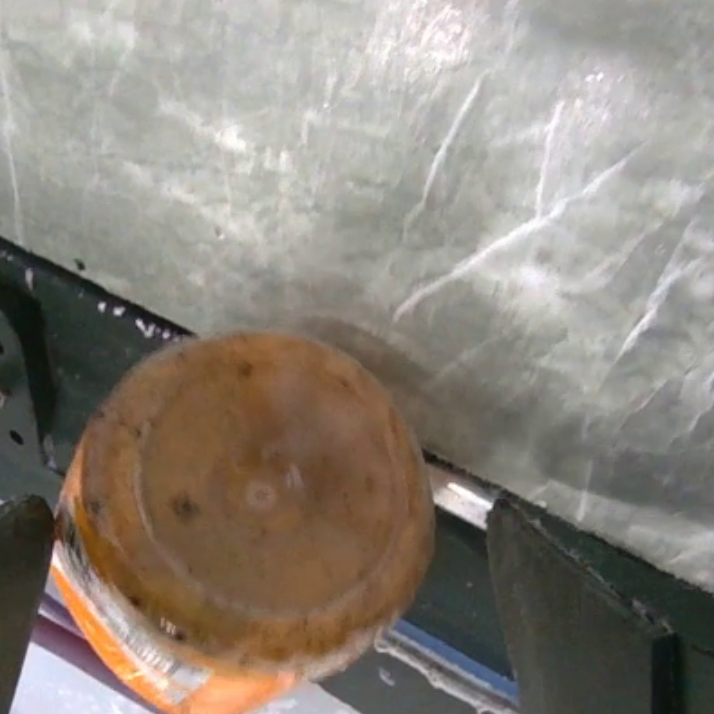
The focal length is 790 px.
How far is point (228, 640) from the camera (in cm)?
13.6
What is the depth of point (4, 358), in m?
0.23
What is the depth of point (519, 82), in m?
0.12
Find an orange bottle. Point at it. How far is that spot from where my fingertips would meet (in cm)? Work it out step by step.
Where the fingertips would meet: pixel (271, 510), depth ≈ 14.9 cm
Orange bottle: pixel (246, 519), depth ≈ 14.1 cm
Forward = object depth - fingertip depth = 14.1 - 14.9 = -0.8 cm
Right of the fingertips ≈ -0.4 cm
Down from the fingertips ≈ 0.1 cm
Straight-line distance = sqrt(forward^2 + right^2 + down^2) = sqrt((-0.8)^2 + (-0.4)^2 + 0.1^2) = 0.9 cm
